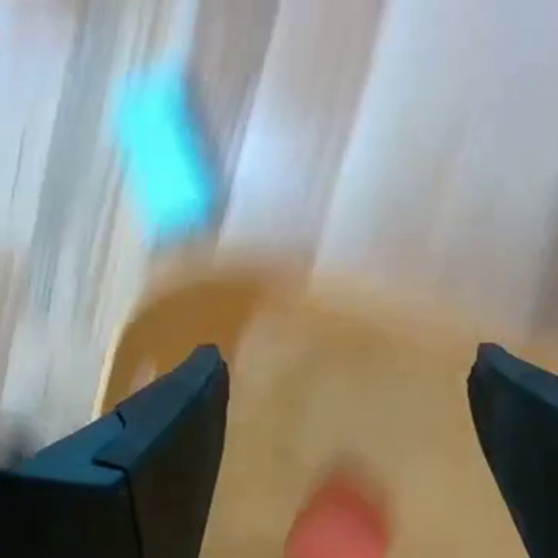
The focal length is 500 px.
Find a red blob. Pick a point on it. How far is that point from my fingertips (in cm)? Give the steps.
Where the fingertips would meet: at (347, 370), depth ≈ 11.0 cm
Red blob: at (335, 524), depth ≈ 21.9 cm
Forward = object depth - fingertip depth = 21.9 - 11.0 = 10.9 cm
Right of the fingertips ≈ 0.5 cm
Down from the fingertips ≈ 8.7 cm
Straight-line distance = √(forward² + right² + down²) = √(10.9² + 0.5² + 8.7²) = 14.0 cm
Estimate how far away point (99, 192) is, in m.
0.230
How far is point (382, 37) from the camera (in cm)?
20.7
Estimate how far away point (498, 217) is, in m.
0.209
